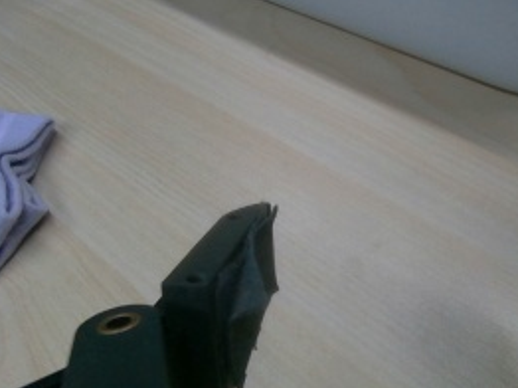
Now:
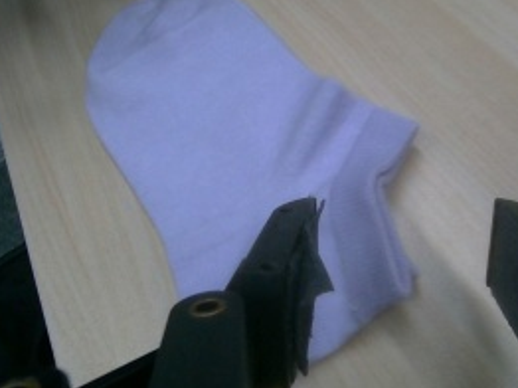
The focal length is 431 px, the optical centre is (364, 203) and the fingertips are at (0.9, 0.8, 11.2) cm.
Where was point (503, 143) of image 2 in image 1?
[124, 116]
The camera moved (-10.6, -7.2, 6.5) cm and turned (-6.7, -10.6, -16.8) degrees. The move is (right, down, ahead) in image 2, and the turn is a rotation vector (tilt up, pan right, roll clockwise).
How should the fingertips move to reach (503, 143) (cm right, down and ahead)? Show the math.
Same point in image 1: (124, 116)
Lens distortion: small
Corrected for the turn = (124, 116) rotated by (6.7, 10.6, 16.8) degrees = (252, 18)
Parallax in x = 252 - 503 = -251 px
Pixels from centre = 252 - 364 = -112 px
Depth = (focal length * move right - pixels from centre * move ahead) / parallax = (431 * (-10.6) - (-112) * 6.5) / (-251) = (-4568.6 - (-728)) / (-251) = -3840.6 / (-251) = 15.3 cm
Right of the camera = (x - centre x) * depth / focal length = (503 - 364) * 15.3 / 431 = 4.9 cm
Down from the camera = (y - centre y) * depth / focal length = (143 - 203) * 15.3 / 431 = -2.1 cm
From the fingertips = (right, down, depth) - fingertips = (4.9, -2.1, 15.3) - (0.9, 0.8, 11.2) = (4.0, -2.9, 4.1) cm
If I closed now, would that point be between the fingertips? no
